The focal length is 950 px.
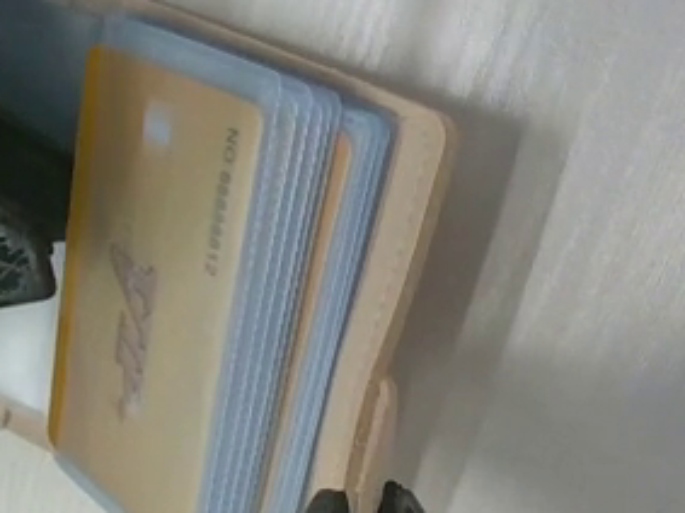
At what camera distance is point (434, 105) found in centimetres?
16.2

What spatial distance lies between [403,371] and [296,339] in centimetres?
2.3

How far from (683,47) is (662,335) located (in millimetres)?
42

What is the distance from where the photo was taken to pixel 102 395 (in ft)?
0.621

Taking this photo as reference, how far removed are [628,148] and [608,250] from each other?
0.61 inches

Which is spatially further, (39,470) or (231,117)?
(39,470)

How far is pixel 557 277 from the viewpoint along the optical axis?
0.152 metres

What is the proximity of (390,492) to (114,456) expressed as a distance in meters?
0.072

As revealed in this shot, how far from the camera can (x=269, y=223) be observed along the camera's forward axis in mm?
154

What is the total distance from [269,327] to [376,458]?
0.098 feet

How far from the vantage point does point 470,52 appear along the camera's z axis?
0.158m

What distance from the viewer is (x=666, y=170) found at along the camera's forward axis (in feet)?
0.462

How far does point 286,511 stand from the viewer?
164mm

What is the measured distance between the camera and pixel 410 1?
0.163 metres

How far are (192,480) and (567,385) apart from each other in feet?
0.226

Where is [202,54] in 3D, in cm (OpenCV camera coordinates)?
(-2.3, -3.2, 16.2)

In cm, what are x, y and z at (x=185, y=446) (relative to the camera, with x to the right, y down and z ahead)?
(-2.8, 3.4, 17.0)

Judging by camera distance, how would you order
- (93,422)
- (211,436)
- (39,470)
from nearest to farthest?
(211,436) < (93,422) < (39,470)

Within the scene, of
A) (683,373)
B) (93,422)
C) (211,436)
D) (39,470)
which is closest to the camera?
(683,373)

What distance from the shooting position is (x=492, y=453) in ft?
0.528

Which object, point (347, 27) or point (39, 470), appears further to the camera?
point (39, 470)

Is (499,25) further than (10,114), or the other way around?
(10,114)

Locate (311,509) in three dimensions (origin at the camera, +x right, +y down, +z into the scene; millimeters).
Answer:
(-4, 35, 129)
